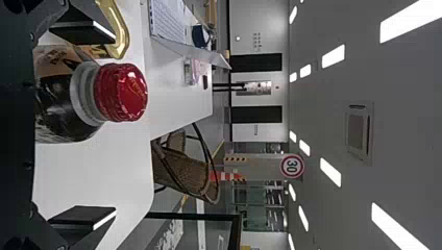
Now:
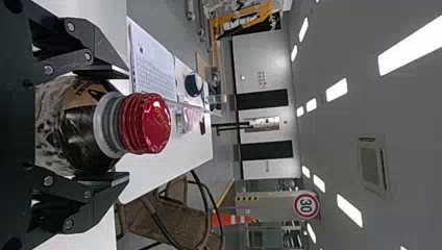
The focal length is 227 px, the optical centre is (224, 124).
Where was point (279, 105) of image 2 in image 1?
[273, 70]
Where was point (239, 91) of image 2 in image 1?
[233, 52]
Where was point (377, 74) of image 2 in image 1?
[377, 41]
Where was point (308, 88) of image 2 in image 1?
[303, 53]
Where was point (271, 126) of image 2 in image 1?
[263, 90]
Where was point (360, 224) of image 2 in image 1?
[338, 184]
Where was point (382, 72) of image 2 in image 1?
[382, 39]
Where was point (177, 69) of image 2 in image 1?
[186, 18]
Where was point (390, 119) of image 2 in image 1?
[382, 87]
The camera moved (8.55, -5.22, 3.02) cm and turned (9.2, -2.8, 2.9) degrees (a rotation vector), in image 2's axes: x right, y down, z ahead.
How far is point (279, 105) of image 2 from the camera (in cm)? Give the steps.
Same point in image 1: (273, 70)
Lens distortion: small
Without the rotation = (273, 70) rotated by (-9.2, 2.8, -2.9) degrees = (281, 104)
Parallax in x = 281 - 279 = 2 px, too small to triangulate
Depth ≈ 899.3 cm
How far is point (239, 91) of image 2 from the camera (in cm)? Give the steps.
Same point in image 1: (233, 52)
Lens distortion: small
Without the rotation = (233, 52) rotated by (-9.2, 2.8, -2.9) degrees = (241, 90)
Parallax in x = 241 - 239 = 2 px, too small to triangulate
Depth ≈ 925.9 cm
